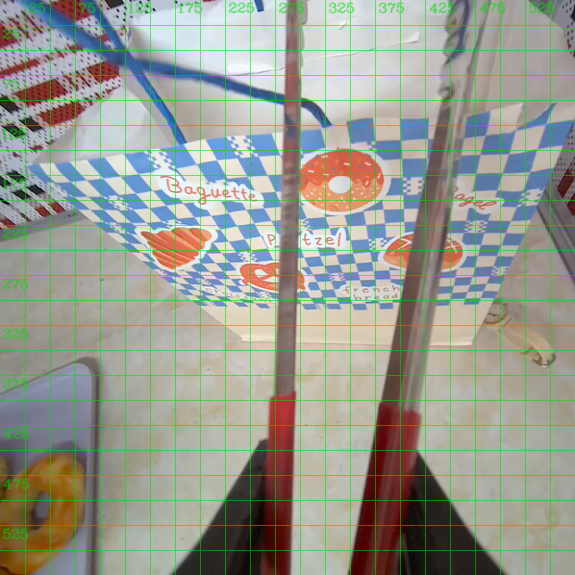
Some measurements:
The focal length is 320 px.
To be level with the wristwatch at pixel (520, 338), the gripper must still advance 9 inches.
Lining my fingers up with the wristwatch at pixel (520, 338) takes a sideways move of 8 inches to the right.
